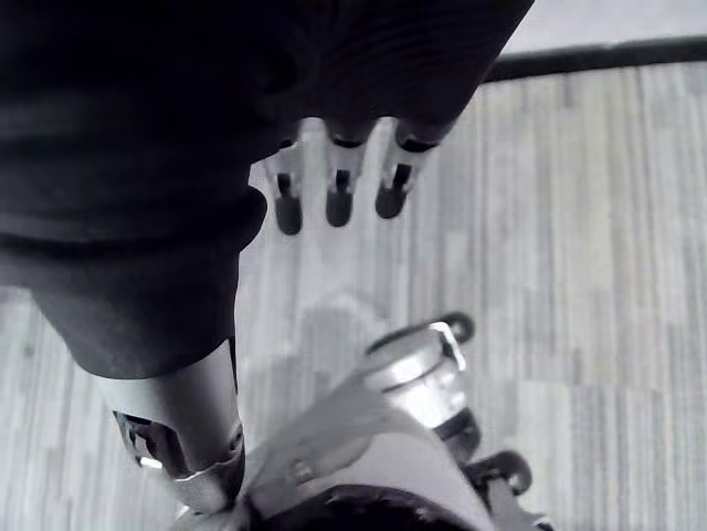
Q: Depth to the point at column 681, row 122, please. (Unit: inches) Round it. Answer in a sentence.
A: The depth of the point at column 681, row 122 is 21 inches.
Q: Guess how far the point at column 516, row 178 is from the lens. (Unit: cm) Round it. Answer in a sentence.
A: The z-distance from the camera to the point at column 516, row 178 is 59 centimetres.
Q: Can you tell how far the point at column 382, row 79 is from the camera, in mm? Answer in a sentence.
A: Relative to the camera, the point at column 382, row 79 sits at a depth of 69 millimetres.
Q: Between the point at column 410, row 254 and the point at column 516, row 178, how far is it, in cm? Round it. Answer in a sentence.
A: The vector from the point at column 516, row 178 to the point at column 410, row 254 has a length of 23 centimetres.
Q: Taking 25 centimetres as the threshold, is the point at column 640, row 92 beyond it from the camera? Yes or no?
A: Yes.
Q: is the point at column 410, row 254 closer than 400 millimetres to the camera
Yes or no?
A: No.
